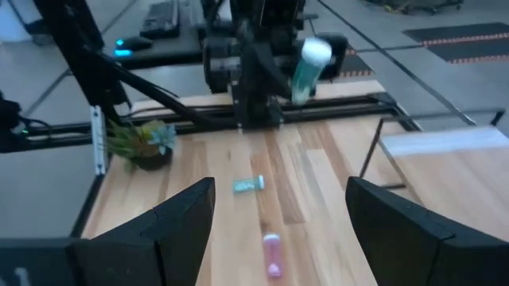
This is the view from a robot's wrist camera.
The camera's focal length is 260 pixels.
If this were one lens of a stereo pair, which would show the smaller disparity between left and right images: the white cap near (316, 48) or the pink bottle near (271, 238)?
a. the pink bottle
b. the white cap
a

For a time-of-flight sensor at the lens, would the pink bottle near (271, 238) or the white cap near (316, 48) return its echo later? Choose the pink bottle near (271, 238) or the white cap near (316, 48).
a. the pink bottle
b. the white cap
a

